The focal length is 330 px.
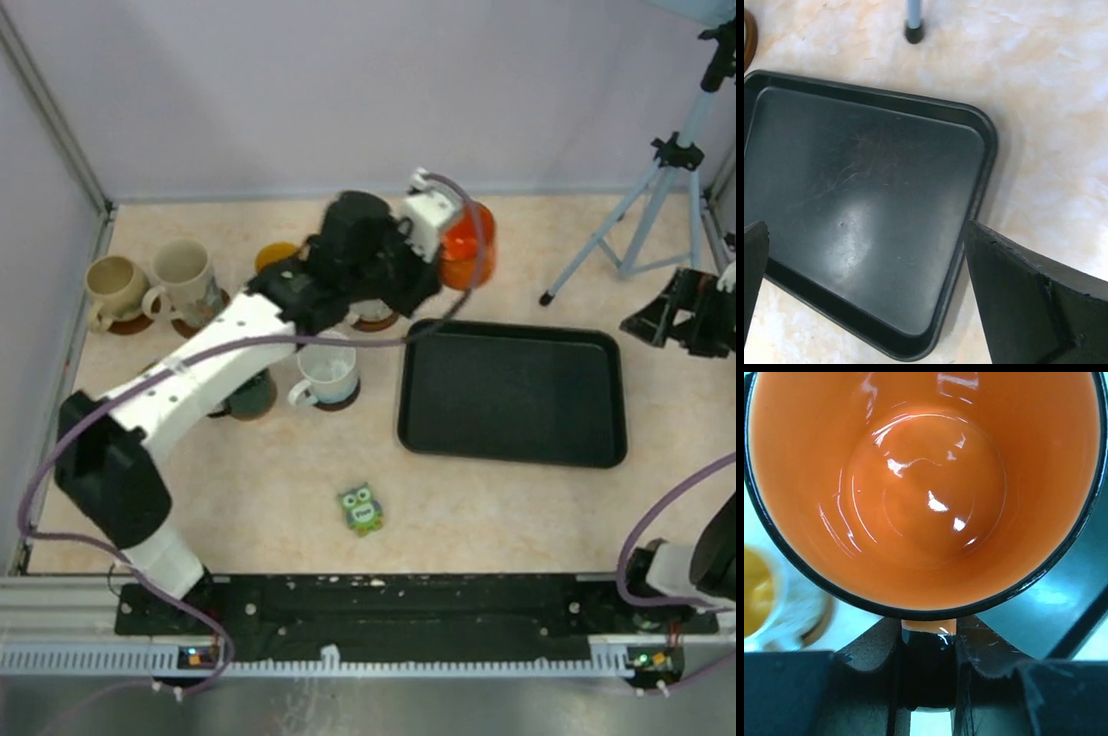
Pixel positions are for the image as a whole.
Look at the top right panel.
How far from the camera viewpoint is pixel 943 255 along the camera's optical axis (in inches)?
12.38

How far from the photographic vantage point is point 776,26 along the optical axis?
0.413 m

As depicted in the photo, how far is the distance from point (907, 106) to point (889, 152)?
0.167 feet

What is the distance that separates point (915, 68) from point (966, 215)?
157mm

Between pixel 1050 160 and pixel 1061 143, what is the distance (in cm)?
1.6

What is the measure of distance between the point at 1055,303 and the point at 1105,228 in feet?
0.716

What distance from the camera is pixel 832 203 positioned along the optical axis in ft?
1.192

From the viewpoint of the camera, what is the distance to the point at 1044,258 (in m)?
0.104

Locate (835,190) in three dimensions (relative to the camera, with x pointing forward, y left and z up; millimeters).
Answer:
(363, 103, -10)

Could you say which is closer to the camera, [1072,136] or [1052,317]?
[1052,317]

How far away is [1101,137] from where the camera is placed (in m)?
0.278

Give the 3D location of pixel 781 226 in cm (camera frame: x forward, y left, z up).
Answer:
(38.9, 18.1, -5.6)

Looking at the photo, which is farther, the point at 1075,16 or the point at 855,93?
the point at 855,93

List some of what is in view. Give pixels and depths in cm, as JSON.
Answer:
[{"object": "coasters", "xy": [749, 46], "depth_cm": 41.6}]

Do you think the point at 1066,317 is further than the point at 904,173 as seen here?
No

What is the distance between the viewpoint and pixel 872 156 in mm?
348

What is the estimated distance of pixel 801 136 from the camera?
0.385m

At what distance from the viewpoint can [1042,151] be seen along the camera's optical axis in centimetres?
29.2
